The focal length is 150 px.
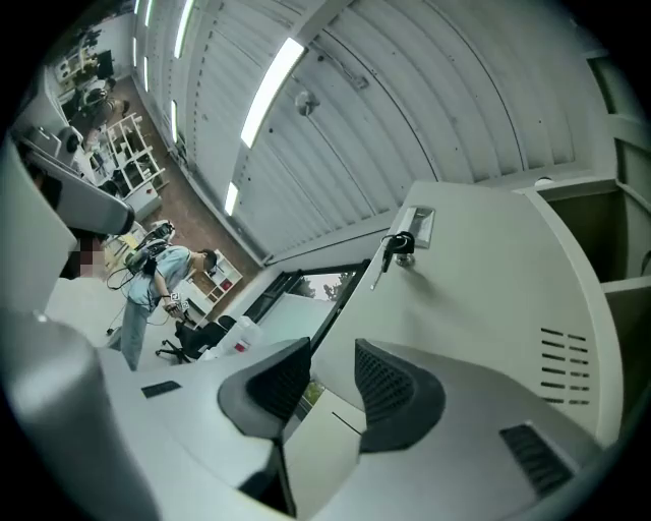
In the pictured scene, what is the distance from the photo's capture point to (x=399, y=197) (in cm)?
141.3

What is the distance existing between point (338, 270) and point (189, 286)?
4.192m

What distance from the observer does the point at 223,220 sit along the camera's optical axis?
4181 mm

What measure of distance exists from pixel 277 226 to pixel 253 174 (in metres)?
1.177

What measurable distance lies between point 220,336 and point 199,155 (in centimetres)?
437.0

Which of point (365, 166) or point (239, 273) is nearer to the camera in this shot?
point (365, 166)

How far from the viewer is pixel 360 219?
6.198ft

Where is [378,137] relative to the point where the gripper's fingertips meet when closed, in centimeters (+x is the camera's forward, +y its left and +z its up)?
(99.5, -46.3, 115.3)

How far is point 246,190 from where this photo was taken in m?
2.908

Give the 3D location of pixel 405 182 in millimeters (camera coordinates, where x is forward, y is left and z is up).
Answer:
(1268, -737, 756)

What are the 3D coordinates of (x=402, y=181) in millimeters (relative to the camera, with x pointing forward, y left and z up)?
(1279, -712, 769)

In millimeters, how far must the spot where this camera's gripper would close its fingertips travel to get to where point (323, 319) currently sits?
1657

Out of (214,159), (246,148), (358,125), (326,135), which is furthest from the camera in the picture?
(214,159)

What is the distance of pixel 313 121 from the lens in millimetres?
1265

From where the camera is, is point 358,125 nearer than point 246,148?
Yes

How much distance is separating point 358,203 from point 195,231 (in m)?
4.856

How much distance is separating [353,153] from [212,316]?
5.139 metres

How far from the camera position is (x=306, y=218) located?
2.477 m

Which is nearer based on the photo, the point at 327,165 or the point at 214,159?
the point at 327,165

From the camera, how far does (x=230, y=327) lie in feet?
6.199

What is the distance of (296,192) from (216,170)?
2.581 metres

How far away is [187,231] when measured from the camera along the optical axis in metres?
3.673

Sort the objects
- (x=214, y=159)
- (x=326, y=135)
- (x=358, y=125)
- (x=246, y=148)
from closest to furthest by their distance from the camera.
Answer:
(x=358, y=125) < (x=326, y=135) < (x=246, y=148) < (x=214, y=159)

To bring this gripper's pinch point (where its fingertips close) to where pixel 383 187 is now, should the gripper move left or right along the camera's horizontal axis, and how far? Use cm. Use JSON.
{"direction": "right", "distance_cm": 58.6}

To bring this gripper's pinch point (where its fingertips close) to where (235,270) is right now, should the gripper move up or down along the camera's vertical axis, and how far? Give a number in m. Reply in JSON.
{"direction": "down", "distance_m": 0.179}

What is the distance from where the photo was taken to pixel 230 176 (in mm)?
2744

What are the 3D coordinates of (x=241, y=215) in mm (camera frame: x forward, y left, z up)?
(3959, 2430, 1353)
